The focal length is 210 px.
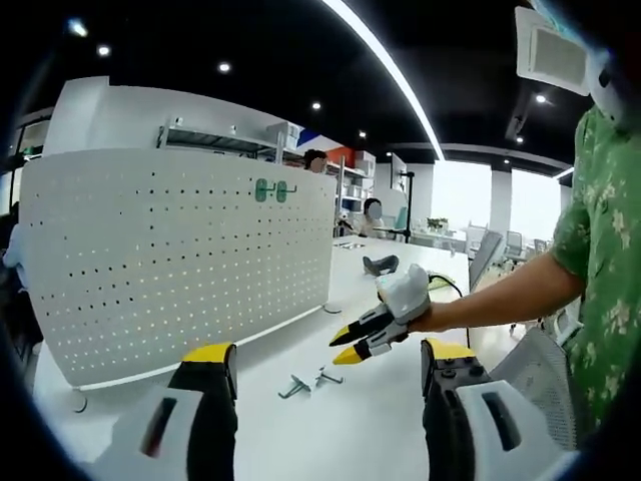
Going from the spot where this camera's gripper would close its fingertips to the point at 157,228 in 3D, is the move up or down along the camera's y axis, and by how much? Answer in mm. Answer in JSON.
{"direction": "up", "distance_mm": 75}

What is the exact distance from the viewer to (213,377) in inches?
2.69

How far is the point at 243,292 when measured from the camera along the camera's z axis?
385 millimetres

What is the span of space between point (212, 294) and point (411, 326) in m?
0.336

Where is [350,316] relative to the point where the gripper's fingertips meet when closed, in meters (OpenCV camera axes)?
(0.070, 0.145, 0.439)

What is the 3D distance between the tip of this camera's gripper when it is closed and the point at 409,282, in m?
0.187

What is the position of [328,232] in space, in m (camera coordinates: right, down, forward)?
(0.007, -0.034, 0.570)

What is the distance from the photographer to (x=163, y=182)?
0.763 feet

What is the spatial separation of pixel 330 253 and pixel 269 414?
17.25 inches

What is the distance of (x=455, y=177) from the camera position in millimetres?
4690

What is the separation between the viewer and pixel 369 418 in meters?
0.232

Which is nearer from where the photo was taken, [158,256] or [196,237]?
[158,256]

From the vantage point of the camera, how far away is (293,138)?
2833 millimetres

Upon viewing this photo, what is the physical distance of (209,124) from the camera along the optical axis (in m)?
2.212

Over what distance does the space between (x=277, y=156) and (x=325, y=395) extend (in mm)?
2671

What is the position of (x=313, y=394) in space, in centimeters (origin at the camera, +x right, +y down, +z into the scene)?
(-1.9, 24.1, 28.3)

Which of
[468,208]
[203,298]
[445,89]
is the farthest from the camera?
[468,208]

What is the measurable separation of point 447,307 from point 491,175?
6171mm

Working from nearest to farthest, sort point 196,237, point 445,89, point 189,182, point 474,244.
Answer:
point 189,182 → point 196,237 → point 445,89 → point 474,244

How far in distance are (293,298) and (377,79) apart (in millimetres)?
3092

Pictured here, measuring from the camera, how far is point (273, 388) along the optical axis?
0.285m

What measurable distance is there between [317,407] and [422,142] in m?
5.474

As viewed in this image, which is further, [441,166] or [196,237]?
[441,166]

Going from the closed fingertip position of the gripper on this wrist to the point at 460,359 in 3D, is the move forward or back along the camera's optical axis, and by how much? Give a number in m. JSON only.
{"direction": "back", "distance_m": 0.051}

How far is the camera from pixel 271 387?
0.288 metres

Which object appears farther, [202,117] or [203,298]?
[202,117]

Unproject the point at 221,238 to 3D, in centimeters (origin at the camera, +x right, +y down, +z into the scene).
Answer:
(-17.7, -1.1, 33.3)
